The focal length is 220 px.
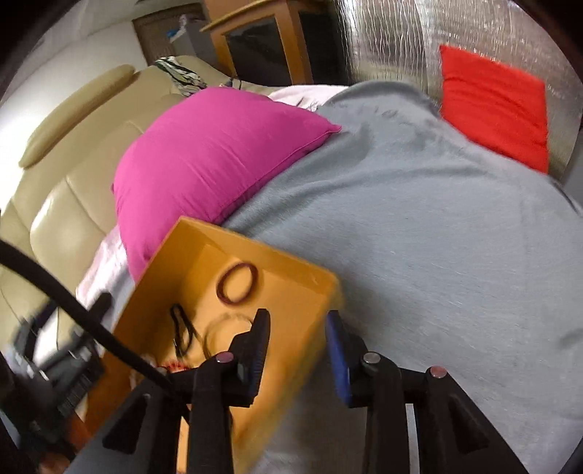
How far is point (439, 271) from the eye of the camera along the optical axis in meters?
0.211

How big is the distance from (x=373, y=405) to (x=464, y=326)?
18.7 centimetres

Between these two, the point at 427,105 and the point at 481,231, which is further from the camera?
the point at 427,105

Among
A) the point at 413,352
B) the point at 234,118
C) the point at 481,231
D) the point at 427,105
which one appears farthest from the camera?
the point at 427,105

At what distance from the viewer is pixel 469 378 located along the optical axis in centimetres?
13.9

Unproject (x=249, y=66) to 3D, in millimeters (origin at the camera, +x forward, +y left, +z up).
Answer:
(659, 189, 779)

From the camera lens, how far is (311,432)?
0.496 ft

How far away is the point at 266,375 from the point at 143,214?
0.256 m

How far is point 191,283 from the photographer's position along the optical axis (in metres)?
0.260

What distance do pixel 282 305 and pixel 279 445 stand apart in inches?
5.48

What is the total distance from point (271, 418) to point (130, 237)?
0.948 ft

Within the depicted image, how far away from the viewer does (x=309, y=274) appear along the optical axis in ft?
0.583

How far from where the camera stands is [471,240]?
0.221m

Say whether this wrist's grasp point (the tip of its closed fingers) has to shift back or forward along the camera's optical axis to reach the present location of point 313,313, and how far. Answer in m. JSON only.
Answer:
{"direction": "forward", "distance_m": 0.075}

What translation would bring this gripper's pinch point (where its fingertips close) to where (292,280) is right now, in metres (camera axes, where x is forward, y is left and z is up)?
(0.093, 0.003, 0.013)

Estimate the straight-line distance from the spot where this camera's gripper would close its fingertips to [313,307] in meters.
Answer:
0.080

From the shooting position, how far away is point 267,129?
11.56 inches

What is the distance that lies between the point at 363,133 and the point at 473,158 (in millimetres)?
237

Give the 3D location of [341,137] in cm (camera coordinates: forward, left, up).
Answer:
(35.2, -8.2, 21.0)

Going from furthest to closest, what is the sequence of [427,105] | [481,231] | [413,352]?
[427,105] > [481,231] > [413,352]

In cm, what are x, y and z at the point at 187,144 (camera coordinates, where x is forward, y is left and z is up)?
(28.1, 16.3, 16.9)

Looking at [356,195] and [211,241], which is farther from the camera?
[356,195]

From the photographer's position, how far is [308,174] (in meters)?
0.324

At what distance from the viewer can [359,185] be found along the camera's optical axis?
315mm

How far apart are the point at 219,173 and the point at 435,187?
0.317 meters

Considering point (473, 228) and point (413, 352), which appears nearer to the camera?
point (413, 352)

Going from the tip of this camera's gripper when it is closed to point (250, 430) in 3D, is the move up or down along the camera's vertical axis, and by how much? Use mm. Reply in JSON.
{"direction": "down", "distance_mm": 80}
